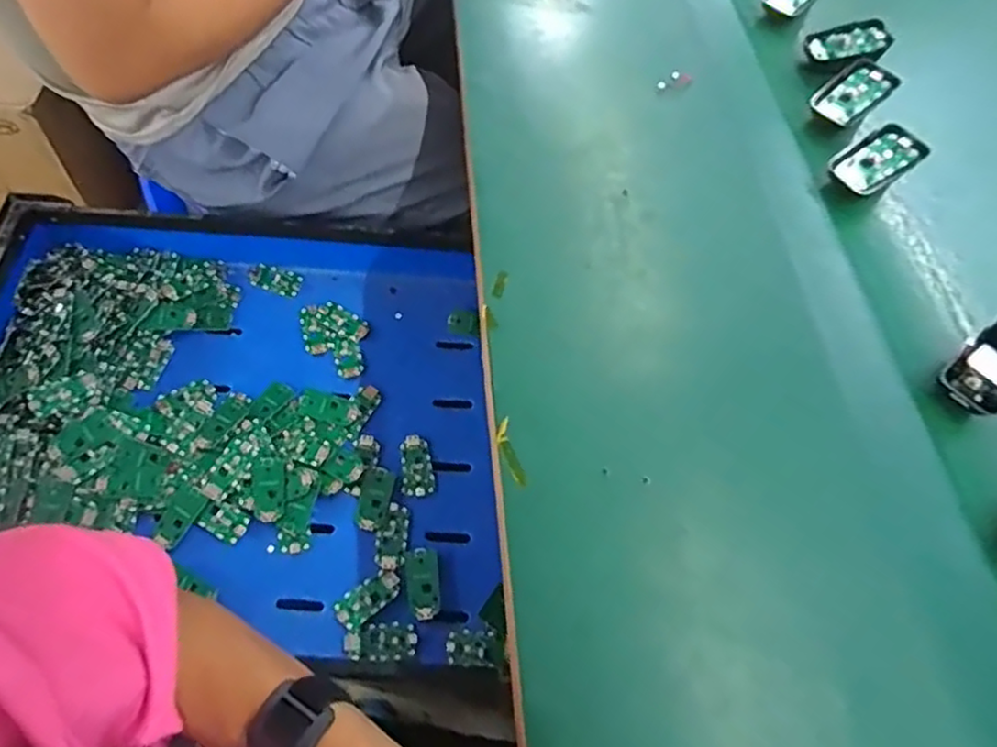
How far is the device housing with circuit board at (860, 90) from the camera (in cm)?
58.3
